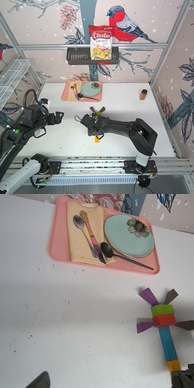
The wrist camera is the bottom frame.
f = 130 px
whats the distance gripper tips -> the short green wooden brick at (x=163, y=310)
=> Approximately 13.2 in.
